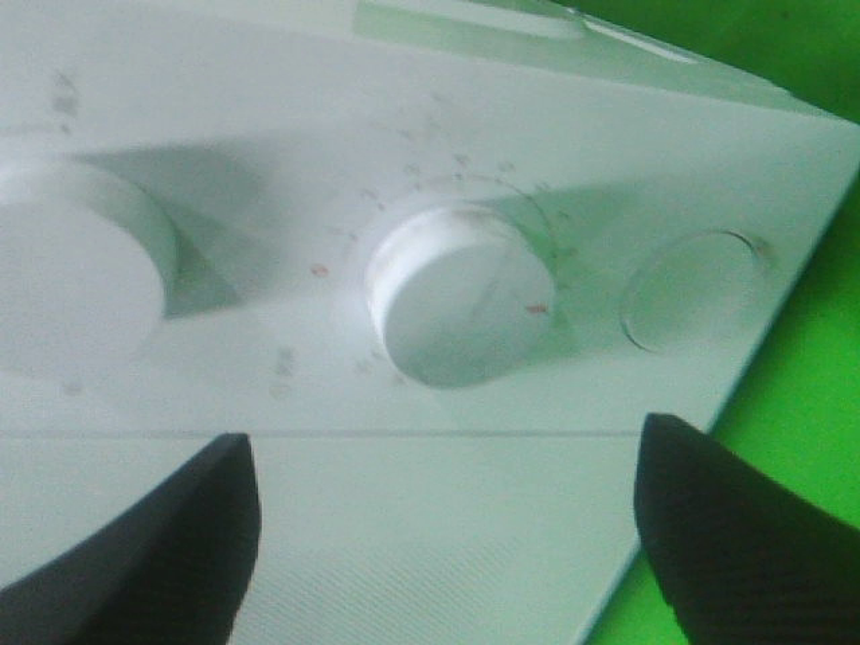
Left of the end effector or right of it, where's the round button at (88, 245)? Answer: Hmm, left.
